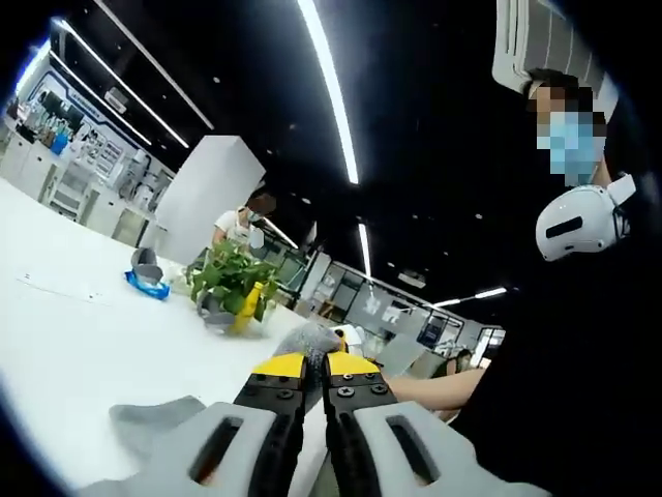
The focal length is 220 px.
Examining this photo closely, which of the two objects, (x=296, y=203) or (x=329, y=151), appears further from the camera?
(x=296, y=203)

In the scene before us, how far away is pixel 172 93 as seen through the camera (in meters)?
2.527

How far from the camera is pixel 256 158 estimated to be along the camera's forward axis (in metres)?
3.694

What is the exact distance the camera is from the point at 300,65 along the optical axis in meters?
1.742

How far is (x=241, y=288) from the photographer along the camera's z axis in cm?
73.7

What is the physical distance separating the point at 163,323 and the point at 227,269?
0.323 meters

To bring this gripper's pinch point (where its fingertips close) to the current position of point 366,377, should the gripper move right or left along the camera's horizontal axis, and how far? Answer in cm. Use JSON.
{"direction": "right", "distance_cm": 2.1}

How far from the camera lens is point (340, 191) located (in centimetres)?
376.6

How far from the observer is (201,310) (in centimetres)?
67.2

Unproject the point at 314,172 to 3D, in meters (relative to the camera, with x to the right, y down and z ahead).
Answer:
(-0.131, -1.362, 3.614)

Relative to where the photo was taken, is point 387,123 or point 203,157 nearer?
point 387,123

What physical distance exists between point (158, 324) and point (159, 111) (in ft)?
17.406

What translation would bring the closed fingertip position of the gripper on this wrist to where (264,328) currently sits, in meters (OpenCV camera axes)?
(-0.276, 0.320, 0.854)

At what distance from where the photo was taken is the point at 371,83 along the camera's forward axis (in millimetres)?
1601

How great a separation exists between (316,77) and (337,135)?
757 millimetres

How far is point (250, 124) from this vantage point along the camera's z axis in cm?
299.9

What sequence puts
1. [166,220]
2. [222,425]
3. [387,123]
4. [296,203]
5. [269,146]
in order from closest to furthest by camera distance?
[222,425] → [387,123] → [166,220] → [269,146] → [296,203]

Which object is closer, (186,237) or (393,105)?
(393,105)

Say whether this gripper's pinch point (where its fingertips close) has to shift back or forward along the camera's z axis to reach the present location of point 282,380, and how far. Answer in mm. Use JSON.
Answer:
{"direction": "back", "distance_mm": 44}

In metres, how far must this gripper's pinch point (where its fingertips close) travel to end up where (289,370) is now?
0.040

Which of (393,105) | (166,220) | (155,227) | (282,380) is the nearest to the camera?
(282,380)

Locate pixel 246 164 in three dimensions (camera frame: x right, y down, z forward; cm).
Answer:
(-135.7, -155.9, 353.6)

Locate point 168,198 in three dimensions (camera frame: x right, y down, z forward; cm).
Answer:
(-270.9, -93.0, 306.1)

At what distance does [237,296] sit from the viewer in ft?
2.348

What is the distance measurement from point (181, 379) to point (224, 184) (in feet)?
11.626

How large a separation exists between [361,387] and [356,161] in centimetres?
270.1

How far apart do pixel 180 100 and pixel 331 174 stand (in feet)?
10.841
